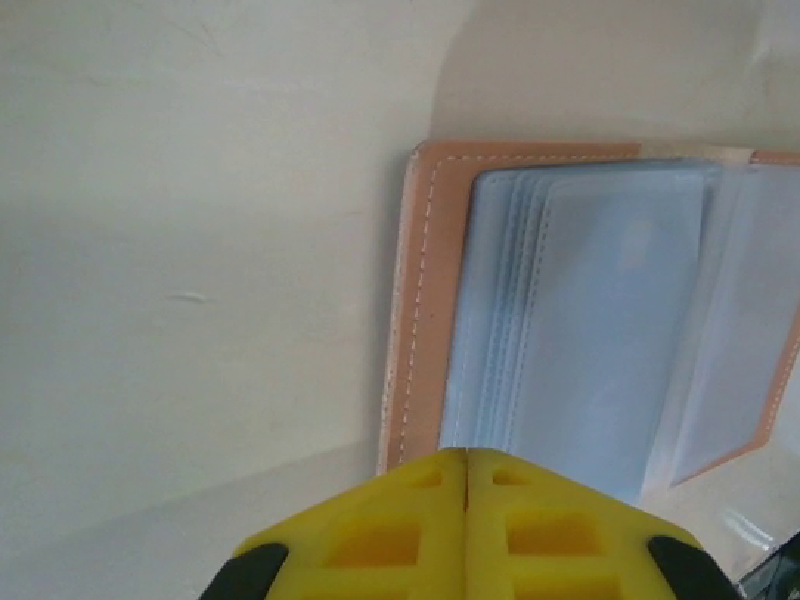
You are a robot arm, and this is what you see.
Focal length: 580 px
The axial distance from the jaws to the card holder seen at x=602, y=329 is 3.2 cm.
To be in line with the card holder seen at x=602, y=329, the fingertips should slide 2.8 cm to the right.
